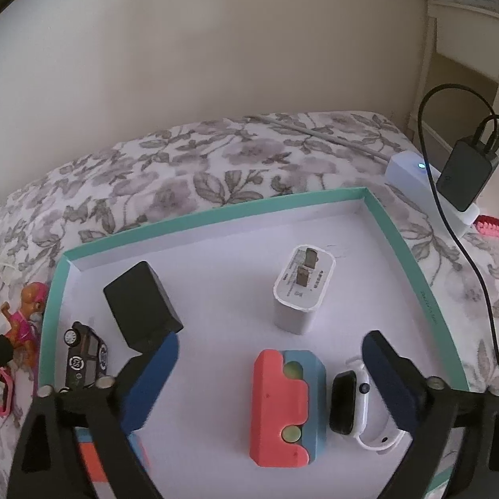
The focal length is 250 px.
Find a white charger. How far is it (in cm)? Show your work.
Pixel: (299, 288)
Opposite edges: (277, 278), (322, 298)
Apparent size = sqrt((322 - 277)^2 + (298 - 278)^2) = 49 px
Actual size: about 2.7 cm
Distance = focal length * actual size / apparent size = 250 * 2.7 / 49 = 13.8 cm
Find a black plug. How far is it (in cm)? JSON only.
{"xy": [458, 169], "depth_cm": 15.8}
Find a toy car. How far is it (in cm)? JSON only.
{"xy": [88, 352], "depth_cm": 12.4}
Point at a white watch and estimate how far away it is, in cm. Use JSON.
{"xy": [352, 386], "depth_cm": 10.7}
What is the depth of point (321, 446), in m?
0.102
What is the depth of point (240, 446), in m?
0.115
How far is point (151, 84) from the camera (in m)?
0.306
